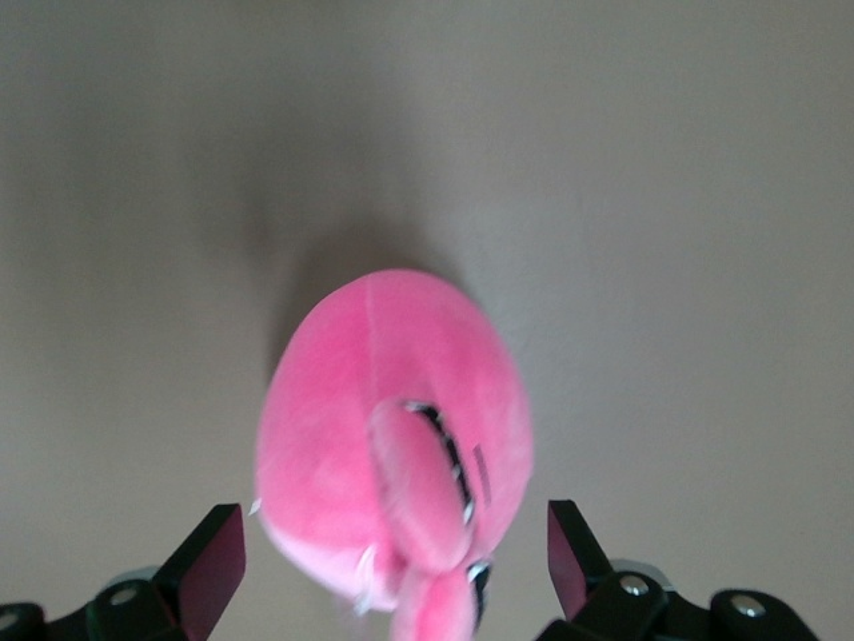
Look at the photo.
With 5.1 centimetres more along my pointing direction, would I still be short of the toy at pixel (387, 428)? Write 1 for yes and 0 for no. 0
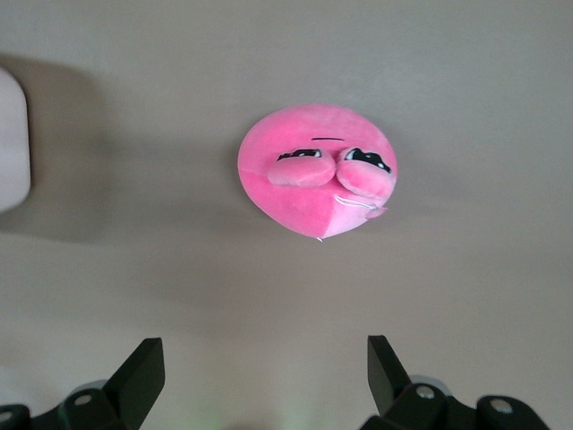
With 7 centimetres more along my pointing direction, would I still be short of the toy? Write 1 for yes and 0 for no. 1
